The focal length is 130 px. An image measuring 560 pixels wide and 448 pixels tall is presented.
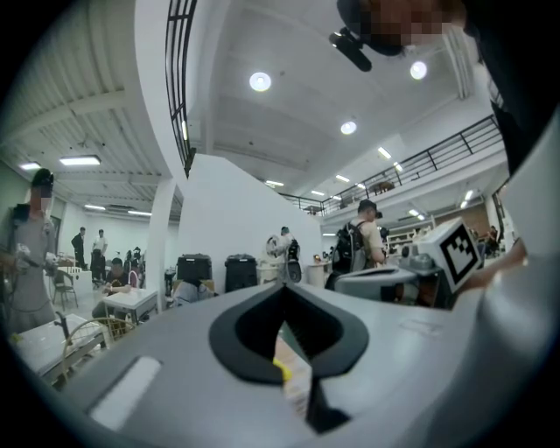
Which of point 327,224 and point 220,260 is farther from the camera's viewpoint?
point 327,224

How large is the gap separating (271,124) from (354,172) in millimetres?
5433

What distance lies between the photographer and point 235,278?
6.944ft

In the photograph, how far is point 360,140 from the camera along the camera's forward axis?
15.993 feet

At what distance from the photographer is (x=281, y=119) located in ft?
14.572

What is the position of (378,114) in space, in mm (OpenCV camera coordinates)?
(3681, -3964, 3497)

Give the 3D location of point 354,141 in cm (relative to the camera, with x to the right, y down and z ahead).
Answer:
(332.0, -349.5, 499.1)

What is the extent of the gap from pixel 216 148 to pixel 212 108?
251.5cm

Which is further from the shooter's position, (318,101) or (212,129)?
(212,129)

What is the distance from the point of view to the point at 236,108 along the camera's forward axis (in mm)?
3881

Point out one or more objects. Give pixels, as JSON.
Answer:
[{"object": "yellow corn cob", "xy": [284, 373]}]

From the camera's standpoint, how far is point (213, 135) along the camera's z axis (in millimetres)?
4919

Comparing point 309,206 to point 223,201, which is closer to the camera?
point 223,201

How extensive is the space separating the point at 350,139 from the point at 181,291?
7.156 m

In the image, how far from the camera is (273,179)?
822.8 centimetres

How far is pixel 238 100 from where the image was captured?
3590 mm

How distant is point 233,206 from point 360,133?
5.834 m

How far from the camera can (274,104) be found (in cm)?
384.0
